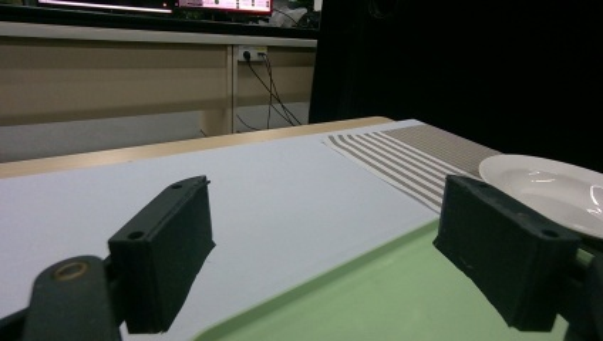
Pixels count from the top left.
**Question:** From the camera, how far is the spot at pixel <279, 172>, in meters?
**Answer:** 0.430

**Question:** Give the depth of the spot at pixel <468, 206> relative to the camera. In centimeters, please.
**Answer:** 8.7

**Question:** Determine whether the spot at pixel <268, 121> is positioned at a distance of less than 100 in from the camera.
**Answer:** yes

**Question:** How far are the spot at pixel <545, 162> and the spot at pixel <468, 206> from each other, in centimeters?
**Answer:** 49.0

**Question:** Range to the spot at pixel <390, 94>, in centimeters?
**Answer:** 107.2

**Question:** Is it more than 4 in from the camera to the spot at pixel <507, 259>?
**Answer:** no

